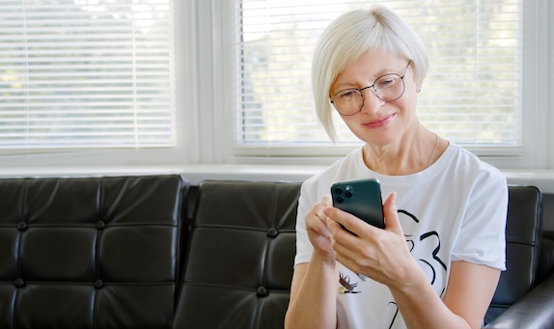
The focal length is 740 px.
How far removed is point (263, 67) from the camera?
2738 millimetres

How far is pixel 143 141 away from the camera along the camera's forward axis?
2884mm

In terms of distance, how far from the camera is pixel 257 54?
2.74m

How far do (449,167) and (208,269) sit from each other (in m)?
0.86

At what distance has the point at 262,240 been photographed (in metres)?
2.21

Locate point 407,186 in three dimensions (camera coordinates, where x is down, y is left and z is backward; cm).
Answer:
(5, -30, -168)

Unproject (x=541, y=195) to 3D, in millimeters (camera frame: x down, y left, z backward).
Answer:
(85, -728, -2041)

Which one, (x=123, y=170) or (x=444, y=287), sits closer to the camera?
(x=444, y=287)

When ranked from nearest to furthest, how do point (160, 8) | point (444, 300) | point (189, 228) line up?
point (444, 300), point (189, 228), point (160, 8)

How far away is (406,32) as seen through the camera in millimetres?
1643

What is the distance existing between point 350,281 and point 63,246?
1.08m

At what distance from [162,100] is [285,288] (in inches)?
41.6

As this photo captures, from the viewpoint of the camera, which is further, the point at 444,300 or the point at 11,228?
the point at 11,228

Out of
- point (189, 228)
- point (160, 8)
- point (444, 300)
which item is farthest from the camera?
point (160, 8)

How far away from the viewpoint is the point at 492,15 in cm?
246

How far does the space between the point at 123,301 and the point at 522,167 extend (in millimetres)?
1371

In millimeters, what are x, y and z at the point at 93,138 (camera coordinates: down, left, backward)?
(-103, 725, -2922)

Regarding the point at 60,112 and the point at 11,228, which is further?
the point at 60,112

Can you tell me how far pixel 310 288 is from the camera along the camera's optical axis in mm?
1624

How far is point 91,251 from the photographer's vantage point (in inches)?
91.9

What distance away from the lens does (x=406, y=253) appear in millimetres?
1368

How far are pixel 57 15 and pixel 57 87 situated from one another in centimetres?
28

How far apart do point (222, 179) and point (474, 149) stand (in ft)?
2.83
